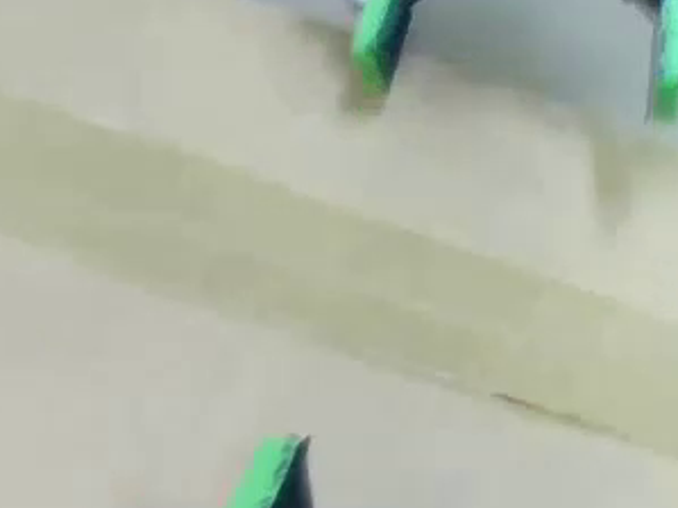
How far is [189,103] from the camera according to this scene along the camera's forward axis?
0.841ft

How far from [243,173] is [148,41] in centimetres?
7.2

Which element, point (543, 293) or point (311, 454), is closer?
point (311, 454)

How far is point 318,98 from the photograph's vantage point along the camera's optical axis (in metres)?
0.271

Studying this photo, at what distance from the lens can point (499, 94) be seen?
0.297 meters

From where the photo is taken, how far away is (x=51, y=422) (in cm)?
17.2

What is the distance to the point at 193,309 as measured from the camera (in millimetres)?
202

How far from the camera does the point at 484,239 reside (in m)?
0.239

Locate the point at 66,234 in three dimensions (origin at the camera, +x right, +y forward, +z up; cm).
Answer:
(-7.2, 20.9, 0.5)

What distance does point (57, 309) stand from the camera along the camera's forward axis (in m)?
0.193

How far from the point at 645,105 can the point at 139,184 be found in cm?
40.4

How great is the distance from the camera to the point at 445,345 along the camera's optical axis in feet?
0.685

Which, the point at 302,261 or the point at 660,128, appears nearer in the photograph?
the point at 302,261

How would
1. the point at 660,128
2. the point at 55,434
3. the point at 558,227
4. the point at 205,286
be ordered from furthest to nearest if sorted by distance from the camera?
the point at 660,128 → the point at 558,227 → the point at 205,286 → the point at 55,434

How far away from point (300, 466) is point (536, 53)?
1.509 ft

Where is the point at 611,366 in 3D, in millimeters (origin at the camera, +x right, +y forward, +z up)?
(74, 214, -31)

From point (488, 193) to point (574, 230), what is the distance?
3.0 centimetres

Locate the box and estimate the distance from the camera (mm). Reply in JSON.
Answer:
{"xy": [157, 277], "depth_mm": 206}
